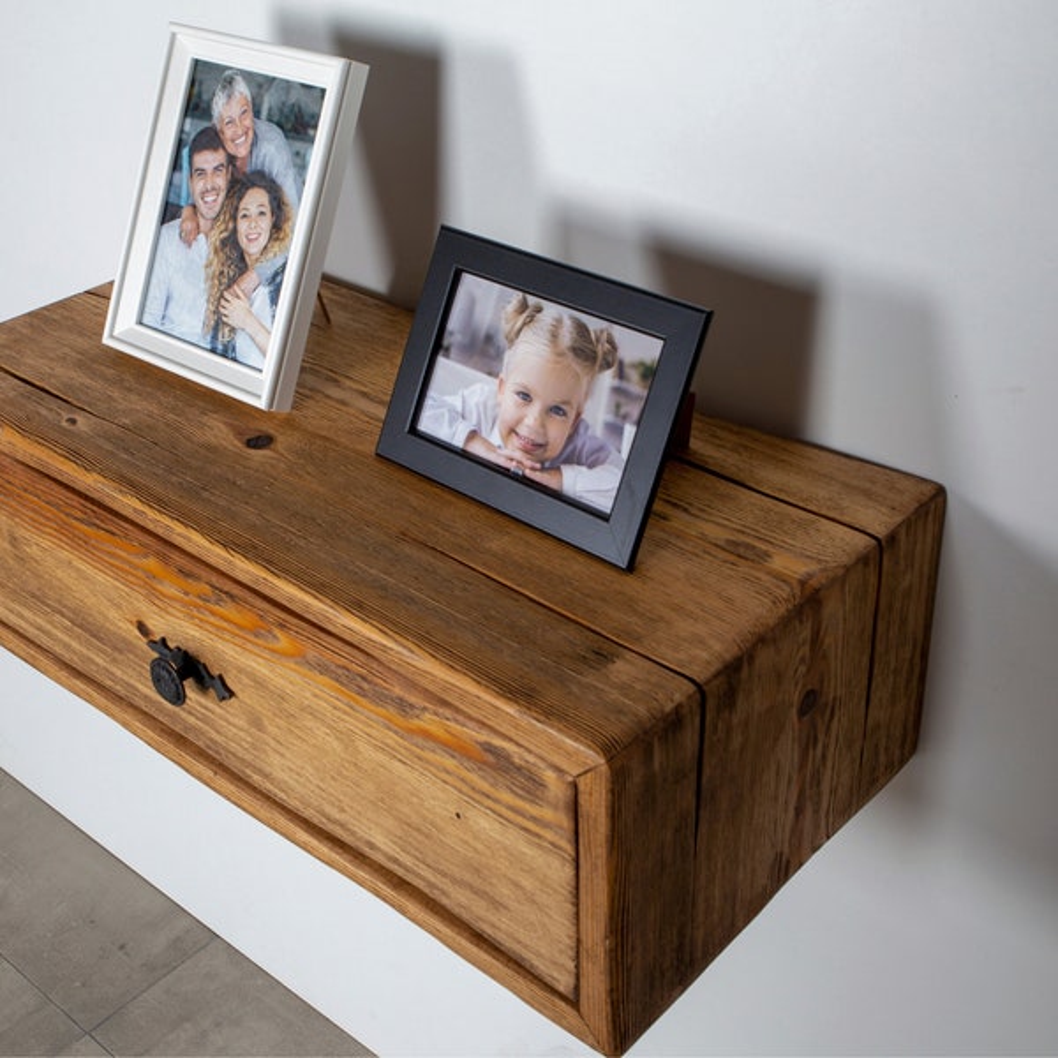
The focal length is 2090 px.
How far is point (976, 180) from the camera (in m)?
1.34
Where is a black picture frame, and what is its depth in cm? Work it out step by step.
Location: (478, 353)
Opposite edges: (422, 300), (658, 466)
Apparent size = sqrt((658 - 422)^2 + (466 - 300)^2) = 289 px
Physical size: about 19.2 cm
Distance from the camera = focal length * physical size / apparent size = 2090 * 19.2 / 289 = 138.9 cm
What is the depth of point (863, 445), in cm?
147.2
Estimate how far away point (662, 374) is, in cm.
133.6
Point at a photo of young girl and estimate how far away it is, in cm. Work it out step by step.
Location: (538, 390)
Opposite edges: (445, 334), (630, 445)
Apparent size = sqrt((630 - 445)^2 + (445 - 334)^2) = 216 px
Physical size: about 14.4 cm
Distance from the camera = focal length * physical size / apparent size = 2090 * 14.4 / 216 = 139.3 cm
